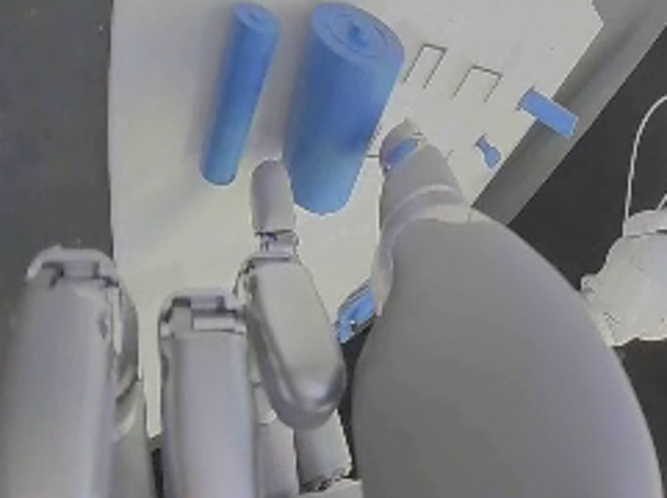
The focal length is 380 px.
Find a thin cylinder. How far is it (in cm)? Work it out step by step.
Pixel: (239, 95)
Edge pixels: (222, 182), (259, 6)
Size in the image = sqrt((259 - 222)**2 + (182 - 6)**2) = 180 px
Real size ~ 5.0 cm
Depth = focal length * real size / size in the image = 380 * 5.0 / 180 = 10.6 cm
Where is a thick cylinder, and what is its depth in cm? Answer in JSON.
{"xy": [347, 103], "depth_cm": 11.2}
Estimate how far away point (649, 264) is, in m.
0.311
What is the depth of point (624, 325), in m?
0.325
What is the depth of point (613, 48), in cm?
37.8
